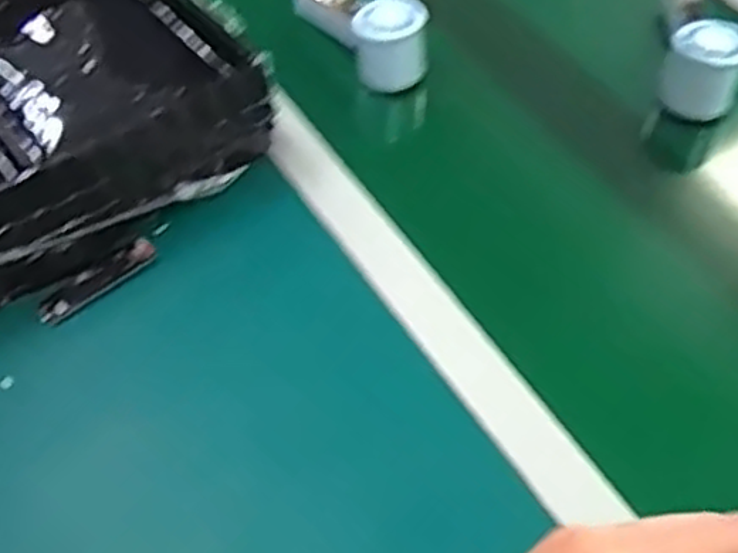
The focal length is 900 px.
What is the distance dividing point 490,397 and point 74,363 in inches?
11.47

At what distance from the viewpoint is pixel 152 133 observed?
2.081ft

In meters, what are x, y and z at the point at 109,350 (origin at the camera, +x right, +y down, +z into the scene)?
(-0.184, 0.053, 0.626)

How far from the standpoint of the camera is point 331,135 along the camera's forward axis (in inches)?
32.34

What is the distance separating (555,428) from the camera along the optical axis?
0.613m

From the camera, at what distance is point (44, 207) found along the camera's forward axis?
61.1 cm

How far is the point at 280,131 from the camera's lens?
0.706 metres

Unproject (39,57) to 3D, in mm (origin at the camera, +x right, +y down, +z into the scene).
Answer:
(-265, -176, 711)

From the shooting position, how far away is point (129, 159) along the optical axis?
634 mm

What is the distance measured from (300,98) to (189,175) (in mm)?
169

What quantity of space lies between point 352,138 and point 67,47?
0.849 feet

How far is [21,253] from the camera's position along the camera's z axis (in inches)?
24.59

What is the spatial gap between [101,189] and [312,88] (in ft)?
0.806

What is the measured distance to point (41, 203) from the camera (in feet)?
1.995

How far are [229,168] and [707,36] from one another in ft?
1.271

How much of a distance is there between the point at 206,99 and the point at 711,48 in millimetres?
392

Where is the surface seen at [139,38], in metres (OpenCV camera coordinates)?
(-0.187, -0.193, 0.724)

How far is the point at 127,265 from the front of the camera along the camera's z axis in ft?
2.162
